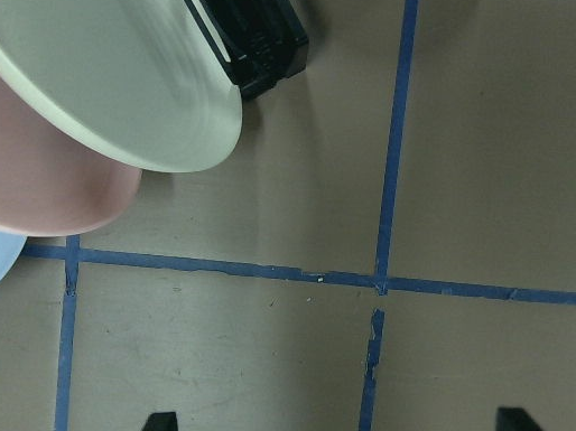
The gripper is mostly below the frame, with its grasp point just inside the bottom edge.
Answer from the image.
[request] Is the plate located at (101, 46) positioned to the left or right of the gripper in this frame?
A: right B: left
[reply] B
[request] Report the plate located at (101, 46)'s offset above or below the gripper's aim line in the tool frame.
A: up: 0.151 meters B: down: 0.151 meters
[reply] A
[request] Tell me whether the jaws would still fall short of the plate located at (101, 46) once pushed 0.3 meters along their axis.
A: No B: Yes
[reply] A
